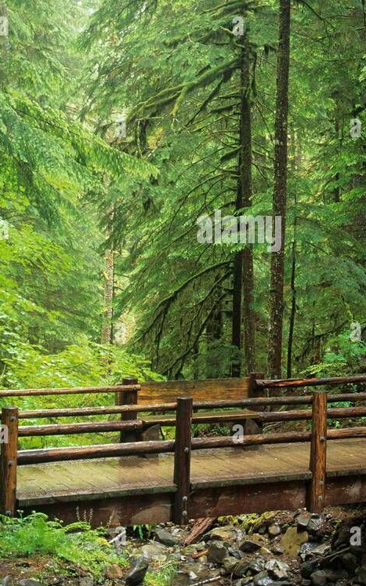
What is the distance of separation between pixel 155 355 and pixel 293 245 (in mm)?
3642

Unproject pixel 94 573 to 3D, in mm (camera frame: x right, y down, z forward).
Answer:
(-764, 2440, 6402)

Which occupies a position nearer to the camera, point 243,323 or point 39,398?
point 39,398

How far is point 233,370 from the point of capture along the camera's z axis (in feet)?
45.6

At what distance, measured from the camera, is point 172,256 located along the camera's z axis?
13.7 m

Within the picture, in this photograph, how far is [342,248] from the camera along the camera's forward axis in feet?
47.8

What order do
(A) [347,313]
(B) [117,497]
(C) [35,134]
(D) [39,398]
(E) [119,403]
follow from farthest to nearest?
(A) [347,313]
(D) [39,398]
(E) [119,403]
(B) [117,497]
(C) [35,134]

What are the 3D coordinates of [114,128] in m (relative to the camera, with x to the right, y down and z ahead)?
(-1.53, -3.69, 15.98)

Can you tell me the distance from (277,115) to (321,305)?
257 inches

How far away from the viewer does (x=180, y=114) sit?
45.5 feet

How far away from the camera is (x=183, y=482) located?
7.12 m

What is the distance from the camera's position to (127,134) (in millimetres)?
13430

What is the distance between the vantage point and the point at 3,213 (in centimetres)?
1290

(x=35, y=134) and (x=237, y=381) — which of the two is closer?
(x=35, y=134)

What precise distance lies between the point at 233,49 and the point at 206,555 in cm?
866

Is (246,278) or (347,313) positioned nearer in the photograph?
(246,278)

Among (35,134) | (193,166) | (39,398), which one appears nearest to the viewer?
(35,134)

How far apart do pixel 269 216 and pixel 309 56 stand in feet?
11.7

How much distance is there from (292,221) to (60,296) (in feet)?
20.7

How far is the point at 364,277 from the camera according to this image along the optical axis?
14229 mm

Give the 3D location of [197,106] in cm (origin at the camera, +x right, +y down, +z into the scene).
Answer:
(31, -379, 1435)

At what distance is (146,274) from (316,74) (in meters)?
5.12

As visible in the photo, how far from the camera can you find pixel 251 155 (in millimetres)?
14227
